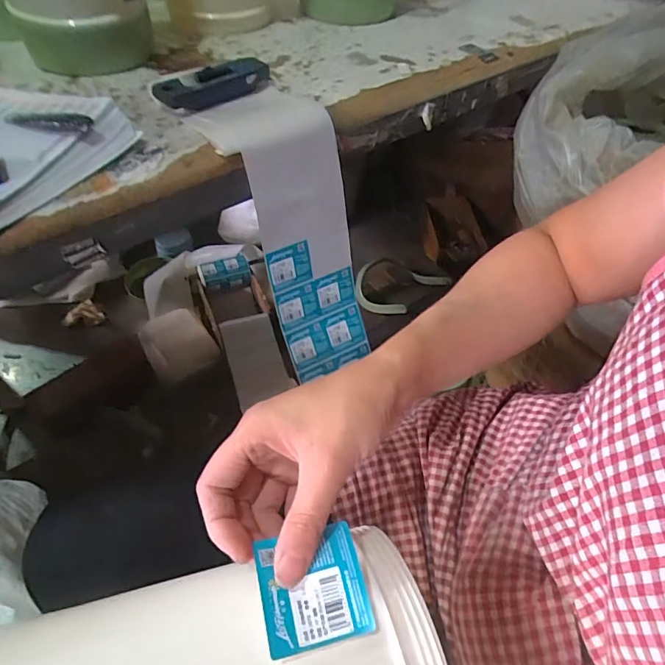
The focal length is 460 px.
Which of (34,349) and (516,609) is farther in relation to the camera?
(34,349)

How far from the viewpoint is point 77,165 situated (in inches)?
16.47

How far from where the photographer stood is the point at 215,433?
874 millimetres

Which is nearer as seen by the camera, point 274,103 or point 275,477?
point 275,477

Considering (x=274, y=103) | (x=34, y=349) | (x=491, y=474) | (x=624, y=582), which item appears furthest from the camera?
(x=34, y=349)

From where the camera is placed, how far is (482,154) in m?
1.290

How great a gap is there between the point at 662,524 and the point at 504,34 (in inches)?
29.19

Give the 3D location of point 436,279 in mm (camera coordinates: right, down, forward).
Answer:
(248, -125, 1092)

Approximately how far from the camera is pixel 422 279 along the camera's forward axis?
1.118 meters

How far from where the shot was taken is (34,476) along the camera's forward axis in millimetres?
837

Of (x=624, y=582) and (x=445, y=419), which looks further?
(x=445, y=419)

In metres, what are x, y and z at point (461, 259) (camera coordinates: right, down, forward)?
(0.368, -0.208, 1.306)

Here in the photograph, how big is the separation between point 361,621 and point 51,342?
1240 mm

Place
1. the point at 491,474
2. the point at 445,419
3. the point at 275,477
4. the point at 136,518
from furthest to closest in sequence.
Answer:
the point at 445,419, the point at 491,474, the point at 136,518, the point at 275,477

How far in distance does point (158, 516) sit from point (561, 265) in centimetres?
35.9

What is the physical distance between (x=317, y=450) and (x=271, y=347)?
786 millimetres

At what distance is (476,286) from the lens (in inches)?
13.57

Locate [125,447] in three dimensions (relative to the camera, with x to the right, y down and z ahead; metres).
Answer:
(-0.379, 0.211, 0.841)

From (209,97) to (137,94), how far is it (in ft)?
0.308

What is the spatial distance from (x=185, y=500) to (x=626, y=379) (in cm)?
29.8

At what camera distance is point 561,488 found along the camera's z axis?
28.3 centimetres

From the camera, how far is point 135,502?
1.087 ft

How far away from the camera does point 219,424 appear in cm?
87.8
